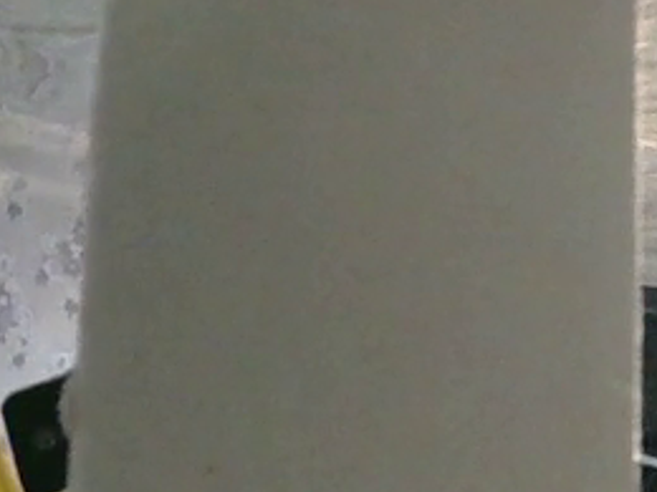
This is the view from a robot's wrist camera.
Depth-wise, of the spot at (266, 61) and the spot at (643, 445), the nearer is the spot at (266, 61).
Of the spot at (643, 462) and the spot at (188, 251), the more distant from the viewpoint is the spot at (643, 462).
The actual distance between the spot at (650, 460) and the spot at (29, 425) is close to 30.1cm.
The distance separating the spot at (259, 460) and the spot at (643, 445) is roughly 47.5cm.
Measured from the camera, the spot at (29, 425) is 33.0cm away.
